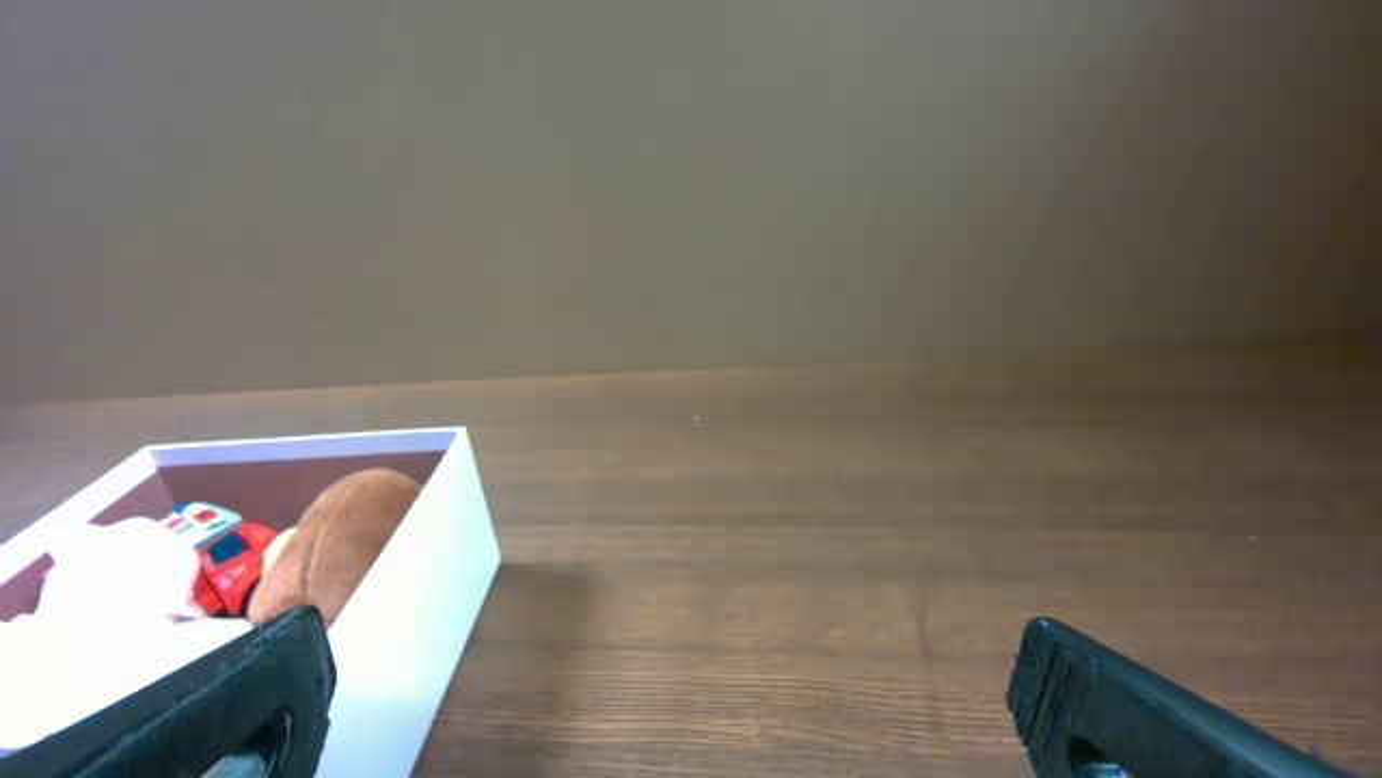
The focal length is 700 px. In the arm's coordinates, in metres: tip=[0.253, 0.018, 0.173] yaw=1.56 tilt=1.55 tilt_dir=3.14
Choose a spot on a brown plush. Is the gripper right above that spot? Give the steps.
Brown plush: pixel (348, 526)
Where the gripper would land: below the image
Gap right in the image ≈ -0.163 m
Gap up in the image ≈ 0.183 m
Image right, in the arm's axes = (cos(yaw), sin(yaw)) = (cos(1.56), sin(1.56)) = (0.011, 1.000)
Image up, in the arm's axes = (-sin(yaw), cos(yaw)) = (-1.000, 0.011)
Move = gap right * image right + gap up * image up = -0.163 * (0.011, 1.000) + 0.183 * (-1.000, 0.011) = (-0.185, -0.161) m
New position = tip + move = (0.253, 0.018) + (-0.185, -0.161) = (0.068, -0.143) m
Length of the move = sqrt((-0.185)^2 + (-0.161)^2) = 0.245 m
Lined up (within 0.02 m)? 0.245 >= 0.02, so no
